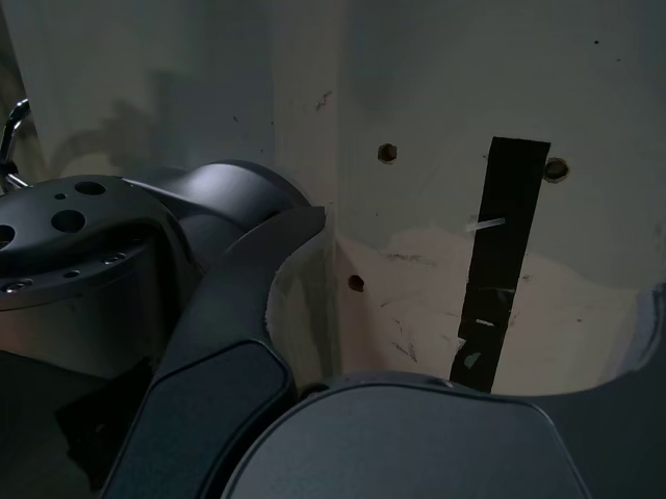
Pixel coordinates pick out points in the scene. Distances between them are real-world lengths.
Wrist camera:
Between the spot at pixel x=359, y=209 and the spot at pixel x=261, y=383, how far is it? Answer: It's about 135 millimetres.
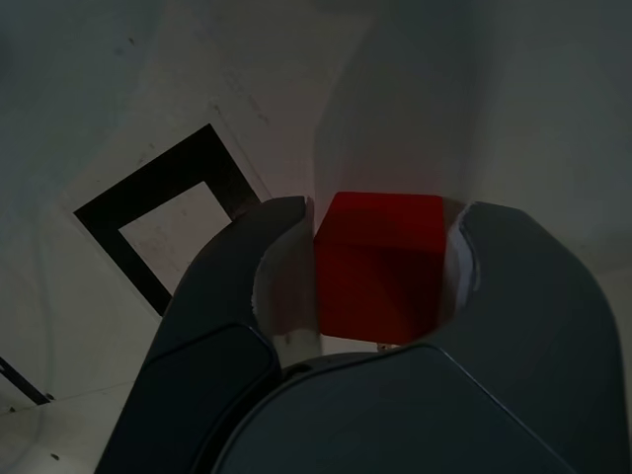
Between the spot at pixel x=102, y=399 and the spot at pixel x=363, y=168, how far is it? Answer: It's about 266 millimetres.
